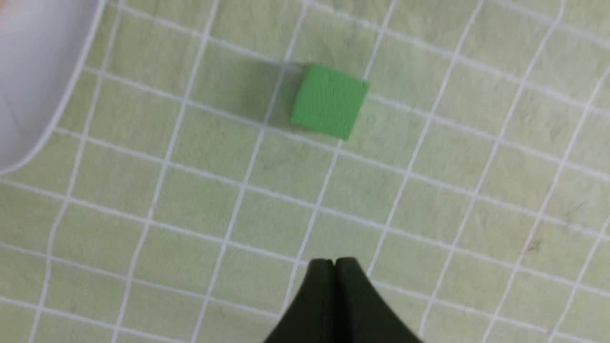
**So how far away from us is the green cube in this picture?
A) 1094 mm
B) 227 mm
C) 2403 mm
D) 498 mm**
B

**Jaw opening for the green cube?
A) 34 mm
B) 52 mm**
A

